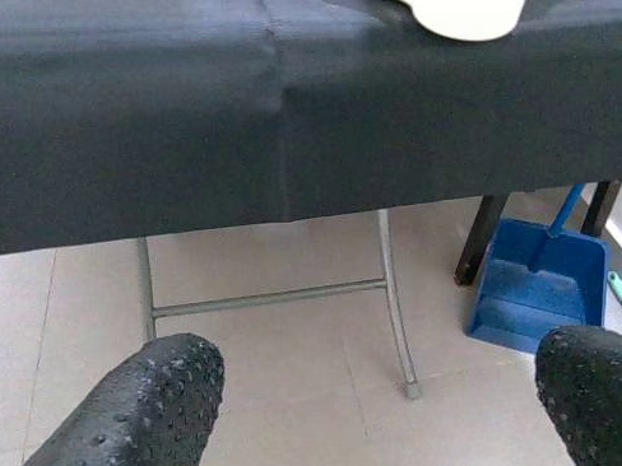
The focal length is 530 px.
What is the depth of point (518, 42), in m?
0.299
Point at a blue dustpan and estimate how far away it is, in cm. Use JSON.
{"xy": [543, 273], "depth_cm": 101.1}
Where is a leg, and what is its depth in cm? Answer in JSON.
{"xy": [470, 264], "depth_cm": 97.6}
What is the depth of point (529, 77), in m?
0.310
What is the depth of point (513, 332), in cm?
92.6
